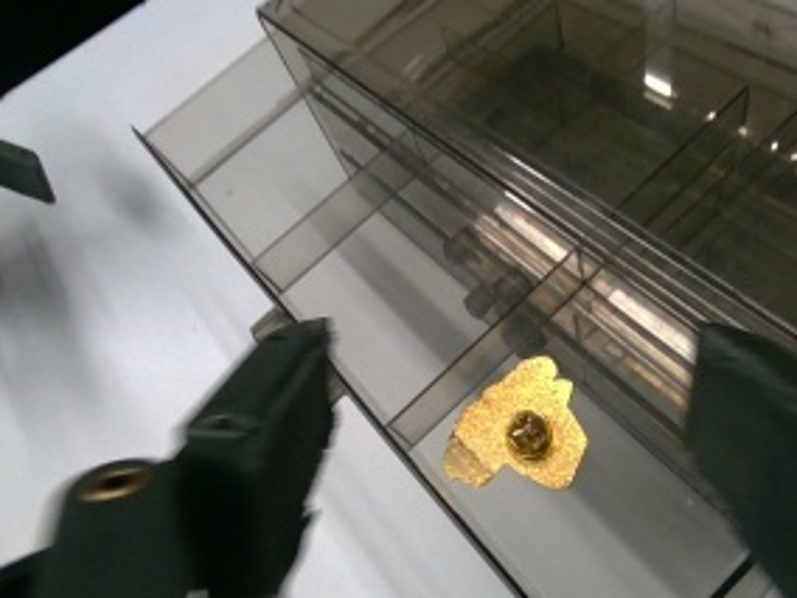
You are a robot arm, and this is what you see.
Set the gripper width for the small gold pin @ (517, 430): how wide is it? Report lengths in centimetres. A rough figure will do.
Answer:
Around 3cm, I'd say.
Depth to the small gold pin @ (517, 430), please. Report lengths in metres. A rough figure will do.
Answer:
0.15m or so.
